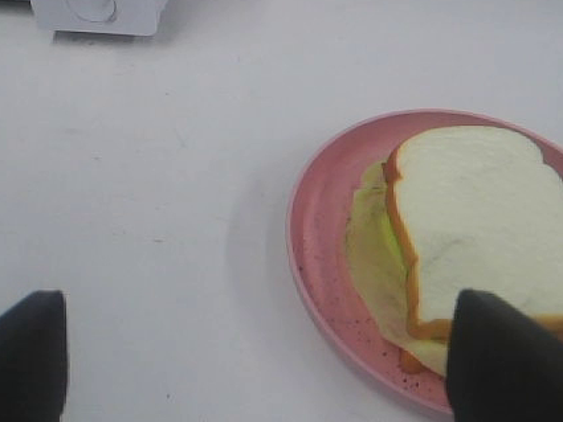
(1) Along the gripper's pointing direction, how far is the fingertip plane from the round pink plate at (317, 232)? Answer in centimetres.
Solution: about 27 centimetres
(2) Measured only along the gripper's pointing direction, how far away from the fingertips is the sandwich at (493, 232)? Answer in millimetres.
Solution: about 221 millimetres
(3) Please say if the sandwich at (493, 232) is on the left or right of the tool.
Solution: right
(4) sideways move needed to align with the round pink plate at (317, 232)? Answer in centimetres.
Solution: 4 centimetres right
